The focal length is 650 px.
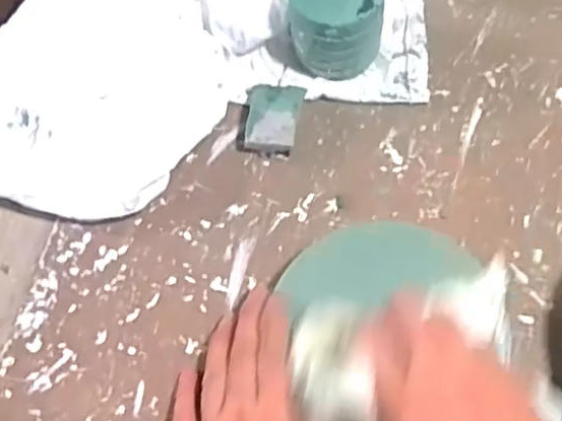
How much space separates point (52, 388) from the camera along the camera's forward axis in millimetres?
408

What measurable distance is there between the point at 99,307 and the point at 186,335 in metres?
0.058

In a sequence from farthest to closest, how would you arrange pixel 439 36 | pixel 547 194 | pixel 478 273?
pixel 439 36
pixel 547 194
pixel 478 273

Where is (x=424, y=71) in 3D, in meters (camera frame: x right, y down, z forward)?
(0.104, -0.101, 0.467)

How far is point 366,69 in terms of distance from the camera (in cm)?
47.0

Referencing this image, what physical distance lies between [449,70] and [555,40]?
3.48 inches

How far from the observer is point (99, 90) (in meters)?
0.440

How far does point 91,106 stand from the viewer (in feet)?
1.433

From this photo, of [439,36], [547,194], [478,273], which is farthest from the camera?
[439,36]

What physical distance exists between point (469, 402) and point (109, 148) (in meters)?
0.270

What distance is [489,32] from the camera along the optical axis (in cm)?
48.3

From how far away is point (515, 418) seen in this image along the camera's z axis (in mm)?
287

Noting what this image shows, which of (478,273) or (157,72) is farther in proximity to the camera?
(157,72)

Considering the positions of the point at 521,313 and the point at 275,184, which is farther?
the point at 275,184

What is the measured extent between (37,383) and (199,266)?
0.116 meters

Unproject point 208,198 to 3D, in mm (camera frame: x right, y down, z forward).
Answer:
(-47, -8, 447)

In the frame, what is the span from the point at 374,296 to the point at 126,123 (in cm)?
19.8

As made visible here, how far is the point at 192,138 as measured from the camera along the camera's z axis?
0.442m

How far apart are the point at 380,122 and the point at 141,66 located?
0.166m

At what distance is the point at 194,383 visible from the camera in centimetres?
38.8

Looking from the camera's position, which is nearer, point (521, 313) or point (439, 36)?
point (521, 313)

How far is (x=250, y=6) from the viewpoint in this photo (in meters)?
0.463

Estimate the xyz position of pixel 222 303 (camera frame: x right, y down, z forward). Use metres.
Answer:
(-0.036, 0.059, 0.419)
